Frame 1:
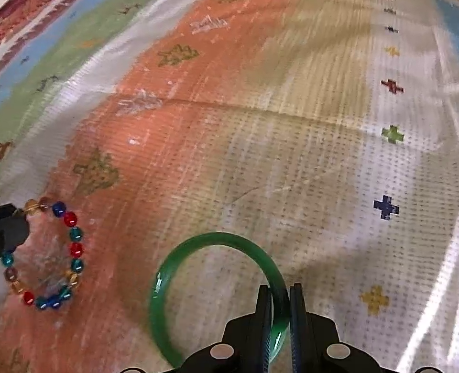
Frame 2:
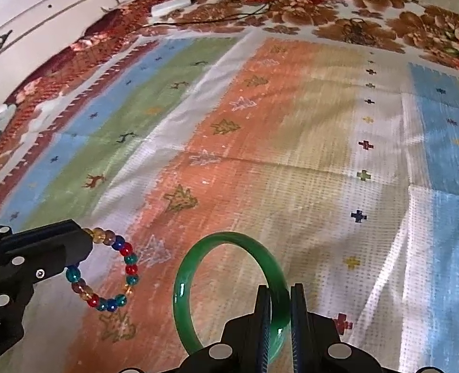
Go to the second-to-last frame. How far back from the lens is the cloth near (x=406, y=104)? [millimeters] Its depth is about 193 mm.
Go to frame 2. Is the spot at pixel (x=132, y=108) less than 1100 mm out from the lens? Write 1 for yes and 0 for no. 1
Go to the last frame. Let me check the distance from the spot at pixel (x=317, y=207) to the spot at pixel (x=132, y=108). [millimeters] I'd say 362 mm.
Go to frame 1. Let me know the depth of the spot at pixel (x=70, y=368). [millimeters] Maybe 127 mm.
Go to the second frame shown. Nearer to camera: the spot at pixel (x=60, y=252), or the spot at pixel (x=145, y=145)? The nearer one is the spot at pixel (x=60, y=252).
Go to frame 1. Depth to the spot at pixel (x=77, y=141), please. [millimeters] I'd say 211 mm.
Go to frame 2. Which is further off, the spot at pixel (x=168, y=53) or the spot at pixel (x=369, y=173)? The farther one is the spot at pixel (x=168, y=53).
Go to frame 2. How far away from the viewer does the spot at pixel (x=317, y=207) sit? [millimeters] 290 mm.
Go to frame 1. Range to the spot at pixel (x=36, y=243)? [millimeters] Roughly 171 mm from the viewpoint.
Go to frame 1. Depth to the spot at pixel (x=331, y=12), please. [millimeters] The depth is 275 mm.
